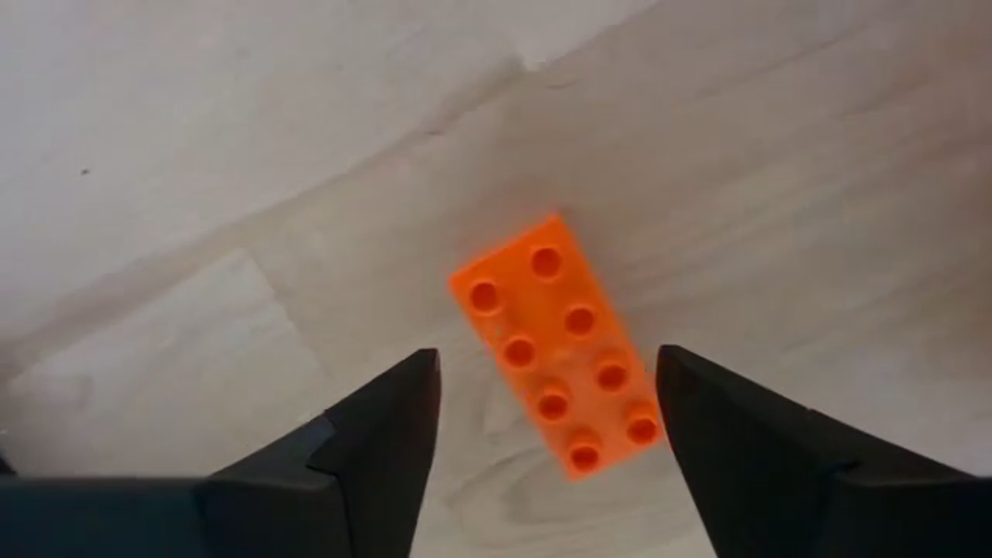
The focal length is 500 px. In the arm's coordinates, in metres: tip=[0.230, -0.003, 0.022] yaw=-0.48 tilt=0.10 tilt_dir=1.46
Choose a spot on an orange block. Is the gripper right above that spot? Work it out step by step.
Orange block: pixel (529, 293)
Going straight down, the gripper lands at: (544, 351)
Gap right in the image: about -0.004 m
Gap up in the image: about 0.014 m
Image right, in the arm's axes = (cos(yaw), sin(yaw)) = (cos(-0.48), sin(-0.48)) = (0.887, -0.462)
Image up, in the arm's axes = (-sin(yaw), cos(yaw)) = (0.462, 0.887)
Move = gap right * image right + gap up * image up = -0.004 * (0.887, -0.462) + 0.014 * (0.462, 0.887) = (0.003, 0.014) m
Target = tip + move = (0.230, -0.003) + (0.003, 0.014) = (0.233, 0.011) m
Length of the move = sqrt(0.003^2 + 0.014^2) = 0.014 m
Lined up (within 0.02 m)? 0.014 < 0.02, so yes
